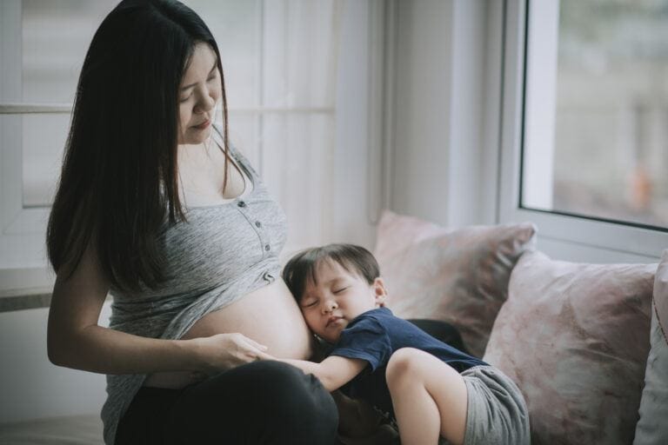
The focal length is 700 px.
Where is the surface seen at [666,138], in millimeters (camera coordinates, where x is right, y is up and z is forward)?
(938, 237, 1979)

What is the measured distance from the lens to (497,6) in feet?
7.33

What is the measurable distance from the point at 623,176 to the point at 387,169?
3.62ft

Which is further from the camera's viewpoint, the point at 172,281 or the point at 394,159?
the point at 394,159

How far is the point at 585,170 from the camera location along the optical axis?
2.75m

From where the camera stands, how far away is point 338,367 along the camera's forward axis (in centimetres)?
131

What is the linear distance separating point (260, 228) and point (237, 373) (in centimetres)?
36

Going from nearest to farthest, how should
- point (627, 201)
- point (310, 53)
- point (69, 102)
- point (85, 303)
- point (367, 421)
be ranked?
point (85, 303) < point (367, 421) < point (69, 102) < point (310, 53) < point (627, 201)

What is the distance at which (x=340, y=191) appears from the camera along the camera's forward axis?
8.18ft

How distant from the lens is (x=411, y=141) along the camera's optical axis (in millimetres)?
2479

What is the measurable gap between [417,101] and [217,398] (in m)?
1.52

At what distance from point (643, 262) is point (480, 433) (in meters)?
0.76

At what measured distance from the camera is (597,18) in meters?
2.10

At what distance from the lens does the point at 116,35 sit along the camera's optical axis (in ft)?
4.15

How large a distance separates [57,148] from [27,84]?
18 centimetres

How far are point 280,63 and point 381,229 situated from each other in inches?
24.5

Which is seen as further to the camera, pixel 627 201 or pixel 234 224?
pixel 627 201

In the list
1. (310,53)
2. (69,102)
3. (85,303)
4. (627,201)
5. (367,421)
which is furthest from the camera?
(627,201)

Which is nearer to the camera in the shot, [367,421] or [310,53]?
[367,421]

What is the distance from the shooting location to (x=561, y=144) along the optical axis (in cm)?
230

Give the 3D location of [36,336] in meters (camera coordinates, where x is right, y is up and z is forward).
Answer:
(-0.80, -0.31, 1.89)

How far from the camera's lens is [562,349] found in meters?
1.41

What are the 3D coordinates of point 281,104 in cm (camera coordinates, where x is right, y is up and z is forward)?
(-17, 38, 225)
